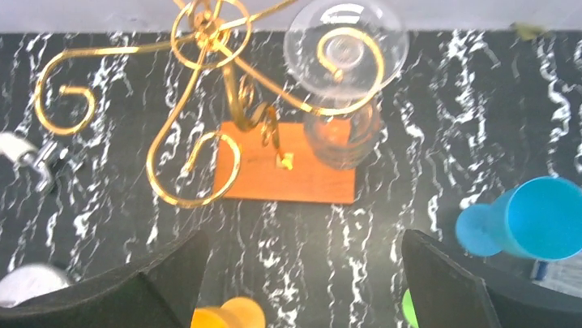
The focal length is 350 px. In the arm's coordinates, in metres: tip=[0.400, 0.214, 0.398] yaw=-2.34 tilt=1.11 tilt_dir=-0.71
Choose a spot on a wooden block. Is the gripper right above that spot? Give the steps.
Wooden block: at (314, 183)
Where the gripper would land: (332, 263)
Error right in the image: about -0.022 m
Error up in the image: about 0.115 m
Image right, in the arm's axes = (cos(yaw), sin(yaw)) = (cos(-2.34), sin(-2.34)) = (-0.696, -0.718)
Image up, in the arm's axes = (-sin(yaw), cos(yaw)) = (0.718, -0.696)
Move = error right * image right + error up * image up = -0.022 * (-0.696, -0.718) + 0.115 * (0.718, -0.696) = (0.098, -0.064) m
Goal = tip + move = (0.400, 0.214) + (0.098, -0.064) = (0.498, 0.150) m
Distance to move = sqrt(0.098^2 + (-0.064)^2) = 0.117 m
Lined up (within 0.02 m)? 0.117 >= 0.02, so no
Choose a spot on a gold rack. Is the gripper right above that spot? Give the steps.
Gold rack: at (211, 29)
Where the gripper would land: (332, 263)
Error right in the image: about -0.061 m
Error up in the image: about 0.142 m
Image right, in the arm's axes = (cos(yaw), sin(yaw)) = (cos(-2.34), sin(-2.34)) = (-0.696, -0.718)
Image up, in the arm's axes = (-sin(yaw), cos(yaw)) = (0.718, -0.696)
Move = error right * image right + error up * image up = -0.061 * (-0.696, -0.718) + 0.142 * (0.718, -0.696) = (0.144, -0.055) m
Goal = tip + move = (0.400, 0.214) + (0.144, -0.055) = (0.544, 0.159) m
Distance to move = sqrt(0.144^2 + (-0.055)^2) = 0.154 m
Lined up (within 0.02 m)? 0.154 >= 0.02, so no
